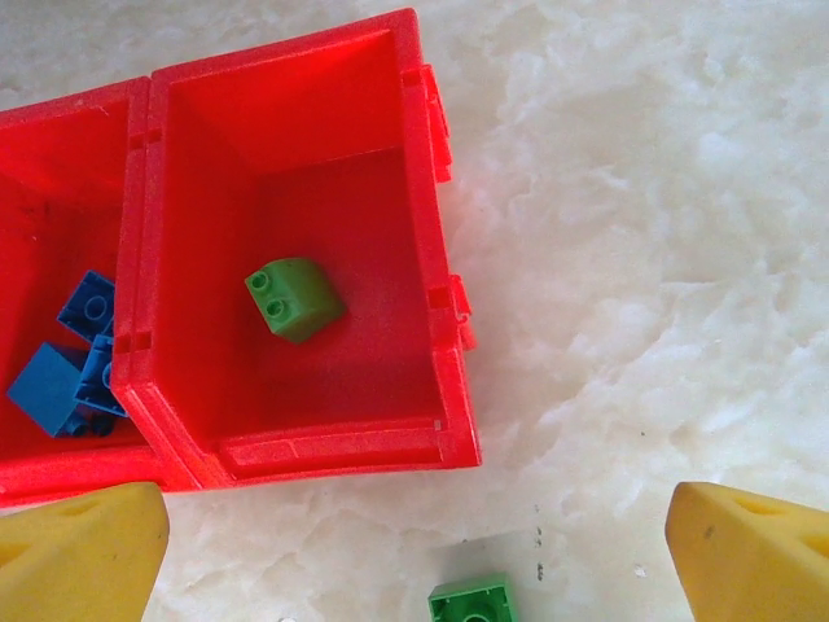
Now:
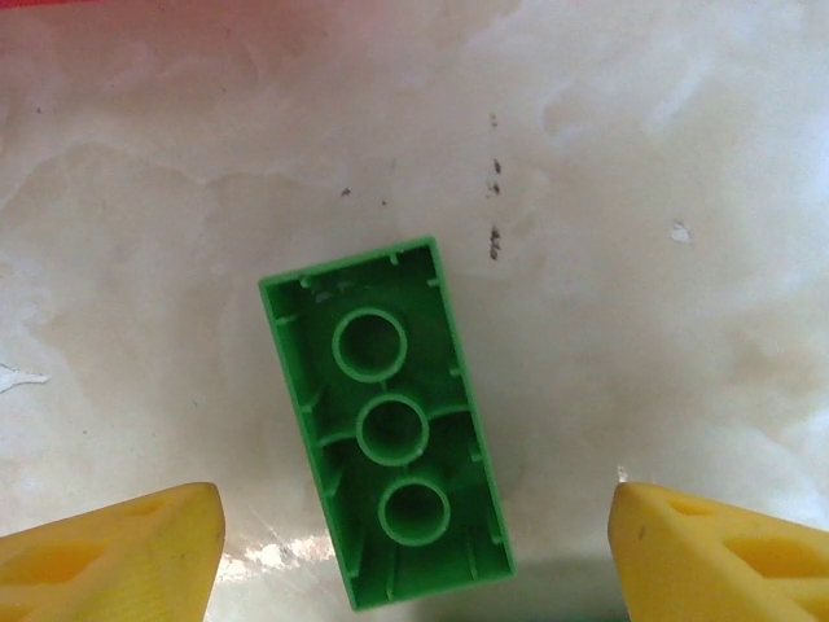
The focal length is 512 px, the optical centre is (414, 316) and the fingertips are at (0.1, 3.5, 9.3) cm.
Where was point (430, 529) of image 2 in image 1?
out of view
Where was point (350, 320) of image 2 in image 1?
[467, 619]
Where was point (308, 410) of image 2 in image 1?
out of view
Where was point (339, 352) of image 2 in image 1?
out of view
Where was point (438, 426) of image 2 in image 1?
out of view
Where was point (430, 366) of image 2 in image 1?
out of view
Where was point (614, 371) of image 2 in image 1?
out of view
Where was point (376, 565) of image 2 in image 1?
out of view
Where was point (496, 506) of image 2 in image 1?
out of view
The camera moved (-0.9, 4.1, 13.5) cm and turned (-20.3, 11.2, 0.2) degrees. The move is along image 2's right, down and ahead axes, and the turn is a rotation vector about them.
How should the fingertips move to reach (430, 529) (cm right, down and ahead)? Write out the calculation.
In image 1: out of view, so can't triangulate
Depth ≈ 9.6 cm
Right of the camera = (x − centre x) × depth / focal length = (430 − 414) × 9.6 / 512 = 0.3 cm
Down from the camera = (y − centre y) × depth / focal length = (529 − 316) × 9.6 / 512 = 4.0 cm
Offset = (right, down, depth) − fingertips = (0.3, 4.0, 9.6) − (0.1, 3.5, 9.3) = (0.2, 0.5, 0.3) cm
Between the fingers? yes
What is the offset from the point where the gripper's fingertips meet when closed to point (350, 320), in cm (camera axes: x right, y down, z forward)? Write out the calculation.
In image 1: (467, 619)
Lens distortion: small
Without the rotation = (467, 619) rotated by (20.3, -11.2, -0.2) degrees = (366, 409)
Shift in y = 409 − 320 = 89 px
Pixels from centre = 409 − 316 = 93 px
Depth = (focal length × move down − pixels from centre × move ahead) / shift = (512 × 4.1 − 93 × 13.5) / 89 = (2099.2 − 1255.5) / 89 = 843.7 / 89 = 9.5 cm
Right of the camera = (x − centre x) × depth / focal length = (350 − 414) × 9.5 / 512 = -1.2 cm
Down from the camera = (y − centre y) × depth / focal length = (320 − 316) × 9.5 / 512 = 0.1 cm
Offset = (right, down, depth) − fingertips = (-1.2, 0.1, 9.5) − (0.1, 3.5, 9.3) = (-1.3, -3.4, 0.2) cm
Between the fingers? no
